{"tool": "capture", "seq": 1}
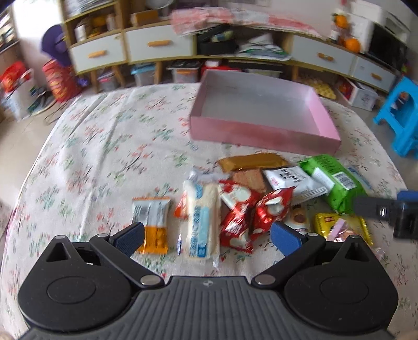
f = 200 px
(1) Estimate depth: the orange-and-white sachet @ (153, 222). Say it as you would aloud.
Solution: Two hundred thirteen millimetres.
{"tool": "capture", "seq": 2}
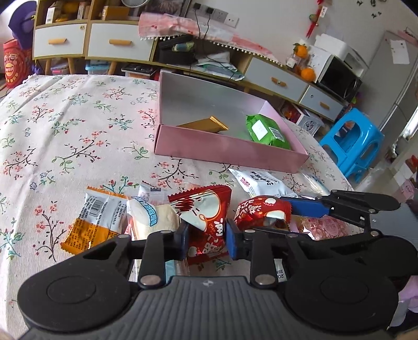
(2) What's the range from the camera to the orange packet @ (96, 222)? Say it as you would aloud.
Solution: One hundred forty-three millimetres.
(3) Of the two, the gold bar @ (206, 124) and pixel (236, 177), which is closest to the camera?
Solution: Pixel (236, 177).
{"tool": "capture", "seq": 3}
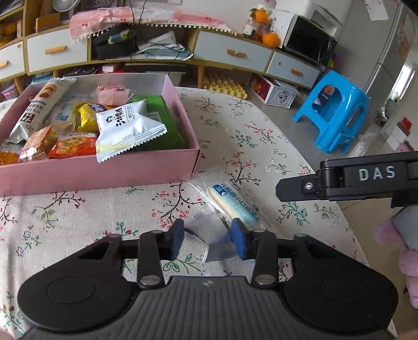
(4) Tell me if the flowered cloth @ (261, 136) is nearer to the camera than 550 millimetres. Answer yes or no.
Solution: Yes.
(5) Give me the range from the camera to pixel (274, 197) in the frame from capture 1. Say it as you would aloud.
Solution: One hundred eighty-eight millimetres.
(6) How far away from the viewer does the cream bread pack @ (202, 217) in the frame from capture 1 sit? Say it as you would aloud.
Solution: Two hundred three millimetres.
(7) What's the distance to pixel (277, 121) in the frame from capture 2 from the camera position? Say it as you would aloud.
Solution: Three hundred eighty-two millimetres.
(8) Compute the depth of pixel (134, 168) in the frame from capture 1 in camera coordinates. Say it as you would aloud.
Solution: Two hundred seventy-four millimetres.
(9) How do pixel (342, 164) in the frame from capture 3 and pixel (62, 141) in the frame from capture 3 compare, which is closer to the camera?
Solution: Pixel (342, 164) in the frame from capture 3.
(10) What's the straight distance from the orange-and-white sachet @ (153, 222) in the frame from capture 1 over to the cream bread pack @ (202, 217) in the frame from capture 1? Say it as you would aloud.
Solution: Fifty-eight millimetres.
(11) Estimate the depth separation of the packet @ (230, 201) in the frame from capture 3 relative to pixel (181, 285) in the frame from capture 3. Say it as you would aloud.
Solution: One hundred twenty-three millimetres.
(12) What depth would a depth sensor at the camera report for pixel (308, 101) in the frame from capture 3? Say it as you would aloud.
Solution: One thousand seventy-four millimetres.
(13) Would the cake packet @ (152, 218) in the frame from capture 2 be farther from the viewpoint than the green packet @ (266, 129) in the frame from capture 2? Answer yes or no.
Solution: No.
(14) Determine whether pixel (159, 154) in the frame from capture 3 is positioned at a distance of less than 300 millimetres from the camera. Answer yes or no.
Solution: Yes.
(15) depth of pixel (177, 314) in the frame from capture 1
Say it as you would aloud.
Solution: Forty-four millimetres.
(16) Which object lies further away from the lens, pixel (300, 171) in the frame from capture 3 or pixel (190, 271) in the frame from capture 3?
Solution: Pixel (300, 171) in the frame from capture 3.
